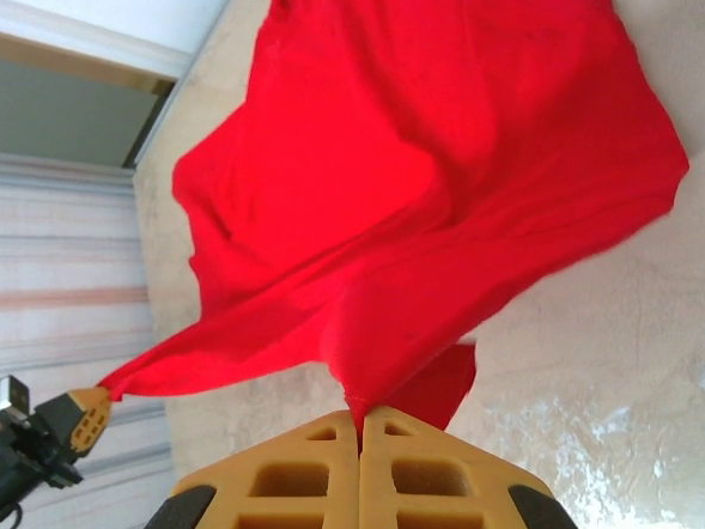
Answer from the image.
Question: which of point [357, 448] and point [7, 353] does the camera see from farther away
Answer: It would be point [7, 353].

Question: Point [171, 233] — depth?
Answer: Roughly 31.0 in from the viewpoint.

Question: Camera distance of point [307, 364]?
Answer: 19.8 in from the camera.

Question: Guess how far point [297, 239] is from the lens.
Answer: Looks like 19.4 in.

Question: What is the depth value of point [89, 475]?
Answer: Around 30.2 in.

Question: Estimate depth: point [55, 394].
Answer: 30.9 in.

